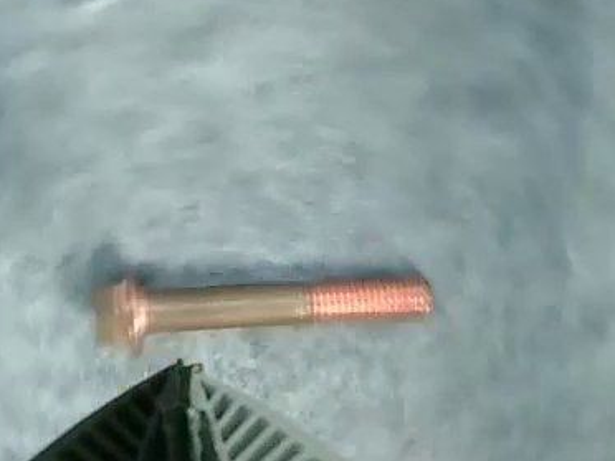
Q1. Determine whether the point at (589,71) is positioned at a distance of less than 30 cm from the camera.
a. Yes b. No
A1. a. Yes

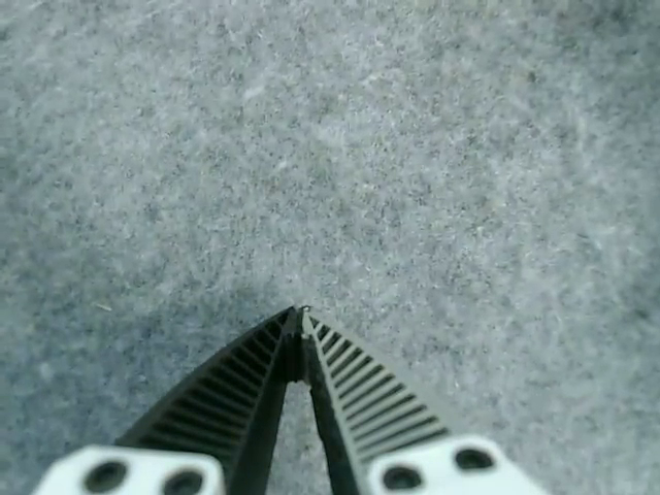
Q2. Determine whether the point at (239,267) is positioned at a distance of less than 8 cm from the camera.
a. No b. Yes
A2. a. No

